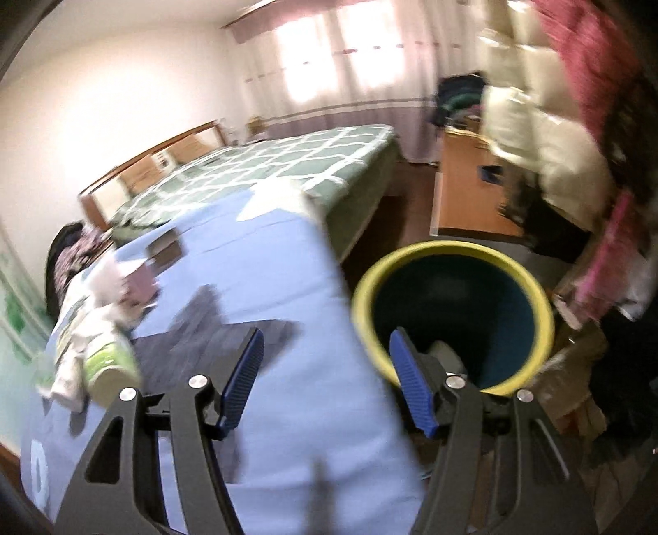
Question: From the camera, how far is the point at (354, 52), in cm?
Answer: 209.8 cm

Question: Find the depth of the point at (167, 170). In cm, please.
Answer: 216.0 cm

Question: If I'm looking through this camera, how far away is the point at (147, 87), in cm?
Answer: 171.5 cm

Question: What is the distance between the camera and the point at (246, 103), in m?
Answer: 3.002 m

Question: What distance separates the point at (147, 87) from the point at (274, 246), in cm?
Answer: 311.4 cm

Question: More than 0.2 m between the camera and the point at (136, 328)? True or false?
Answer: True

